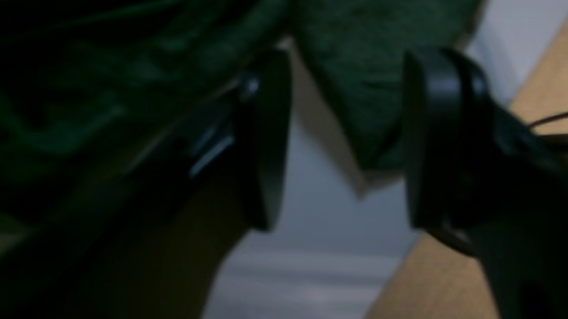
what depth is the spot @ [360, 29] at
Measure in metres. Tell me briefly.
Looks like 0.216 m.

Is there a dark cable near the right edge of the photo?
Yes, a thin dark cable can be seen near the right edge.

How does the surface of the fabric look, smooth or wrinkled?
Soft and wrinkled

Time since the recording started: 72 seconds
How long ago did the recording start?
The recording started 72 seconds ago.

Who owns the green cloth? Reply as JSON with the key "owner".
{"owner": "can't tell from the photo"}

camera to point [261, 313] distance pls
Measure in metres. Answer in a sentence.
It's roughly 0.229 m from the lens.

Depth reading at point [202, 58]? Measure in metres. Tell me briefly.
0.224 m or so.

